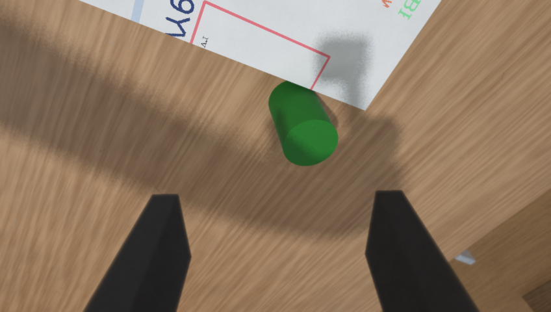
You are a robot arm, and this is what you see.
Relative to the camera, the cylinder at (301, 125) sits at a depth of 20.9 cm.
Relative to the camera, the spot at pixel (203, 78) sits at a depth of 24.0 cm.
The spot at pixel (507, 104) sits 31.0 cm from the camera.
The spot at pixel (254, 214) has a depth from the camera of 34.1 cm.
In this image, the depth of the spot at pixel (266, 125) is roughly 27.5 cm.
